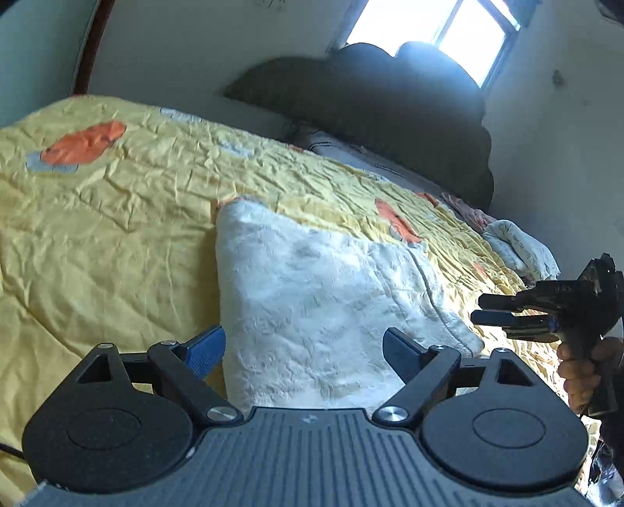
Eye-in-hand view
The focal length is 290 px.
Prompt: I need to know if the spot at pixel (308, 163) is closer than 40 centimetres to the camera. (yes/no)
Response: no

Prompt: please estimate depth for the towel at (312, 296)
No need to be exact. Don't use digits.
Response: twenty-four centimetres

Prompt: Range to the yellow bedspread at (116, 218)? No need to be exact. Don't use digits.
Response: twenty-two centimetres

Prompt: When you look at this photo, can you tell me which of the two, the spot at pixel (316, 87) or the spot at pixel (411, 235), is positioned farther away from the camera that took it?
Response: the spot at pixel (316, 87)

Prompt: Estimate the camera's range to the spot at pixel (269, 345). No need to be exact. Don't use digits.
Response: seventeen centimetres

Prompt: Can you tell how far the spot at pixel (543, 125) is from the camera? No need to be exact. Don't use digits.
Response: one hundred fifty-eight centimetres

